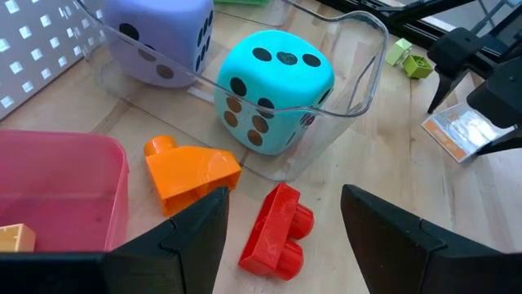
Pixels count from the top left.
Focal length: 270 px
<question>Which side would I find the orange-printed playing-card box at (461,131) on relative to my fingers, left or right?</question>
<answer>right</answer>
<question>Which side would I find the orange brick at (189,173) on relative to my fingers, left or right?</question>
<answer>left</answer>
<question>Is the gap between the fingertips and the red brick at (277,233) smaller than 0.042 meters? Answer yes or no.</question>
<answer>no</answer>
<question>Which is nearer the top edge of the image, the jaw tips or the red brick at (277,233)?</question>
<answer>the jaw tips</answer>
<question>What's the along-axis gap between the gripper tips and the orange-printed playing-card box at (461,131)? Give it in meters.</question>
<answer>around 0.229 meters</answer>
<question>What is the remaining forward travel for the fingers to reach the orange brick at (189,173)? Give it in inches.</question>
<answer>around 3.2 inches</answer>
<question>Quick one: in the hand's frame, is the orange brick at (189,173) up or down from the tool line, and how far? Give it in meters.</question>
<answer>0.028 meters down</answer>
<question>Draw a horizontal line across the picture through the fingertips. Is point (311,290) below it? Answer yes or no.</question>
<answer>yes</answer>
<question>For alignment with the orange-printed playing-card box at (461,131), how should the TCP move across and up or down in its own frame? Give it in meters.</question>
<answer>0.244 meters to the right, 0.037 meters down</answer>
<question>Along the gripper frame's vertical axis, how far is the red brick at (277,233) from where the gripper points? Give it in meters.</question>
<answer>0.062 meters down</answer>
